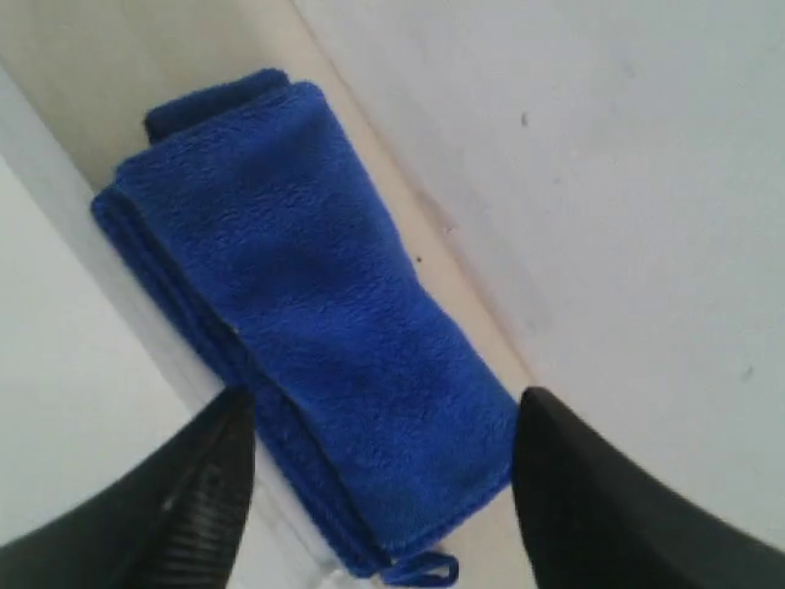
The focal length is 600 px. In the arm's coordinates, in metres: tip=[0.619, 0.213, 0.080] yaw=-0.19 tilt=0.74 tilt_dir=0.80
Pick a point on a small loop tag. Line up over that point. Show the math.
Small loop tag: pixel (423, 571)
Going straight down, the gripper lands at: (281, 425)
Error right in the picture ≈ 0.061 m
Error up in the picture ≈ -0.048 m
Picture right, in the arm's axes = (cos(yaw), sin(yaw)) = (cos(-0.19), sin(-0.19)) = (0.982, -0.189)
Picture up, in the arm's axes = (-sin(yaw), cos(yaw)) = (0.189, 0.982)
Move = error right · picture right + error up · picture up = 0.061 · (0.982, -0.189) + (-0.048) · (0.189, 0.982) = (0.051, -0.059) m
New position = tip + move = (0.619, 0.213) + (0.051, -0.059) = (0.670, 0.154) m
Length of the move = √(0.051² + (-0.059)²) = 0.078 m
Lined up before moving (within 0.02 m)? 0.078 ≥ 0.02, so no
